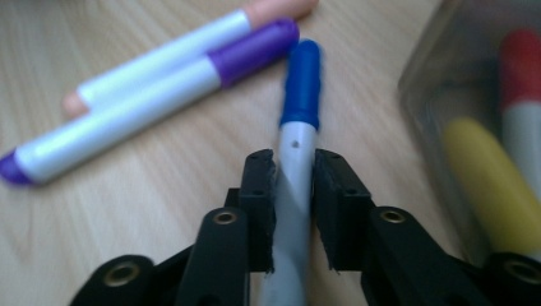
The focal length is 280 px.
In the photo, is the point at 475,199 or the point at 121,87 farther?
the point at 121,87

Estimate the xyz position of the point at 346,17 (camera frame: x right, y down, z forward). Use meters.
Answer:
(0.043, -0.077, 0.155)

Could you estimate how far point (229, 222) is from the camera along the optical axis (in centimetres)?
6.4

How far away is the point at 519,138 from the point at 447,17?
0.058 m

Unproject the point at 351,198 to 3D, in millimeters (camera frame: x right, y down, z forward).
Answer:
(20, 11, 69)

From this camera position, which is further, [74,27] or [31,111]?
[74,27]

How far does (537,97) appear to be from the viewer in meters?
0.111

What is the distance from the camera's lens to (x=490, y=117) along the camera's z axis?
124mm

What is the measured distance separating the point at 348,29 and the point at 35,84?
0.159 meters

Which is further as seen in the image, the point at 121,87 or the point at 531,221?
the point at 121,87

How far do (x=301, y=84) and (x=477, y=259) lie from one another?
9.2cm

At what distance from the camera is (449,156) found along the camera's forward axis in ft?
0.335

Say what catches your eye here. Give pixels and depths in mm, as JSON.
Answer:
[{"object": "blue-capped marker", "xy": [300, 121], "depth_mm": 97}]

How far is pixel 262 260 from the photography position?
72 millimetres

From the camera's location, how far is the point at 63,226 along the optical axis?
4.11 inches

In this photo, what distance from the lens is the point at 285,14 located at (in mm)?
139

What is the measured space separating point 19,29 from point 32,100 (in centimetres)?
4.7

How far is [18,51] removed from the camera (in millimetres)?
137
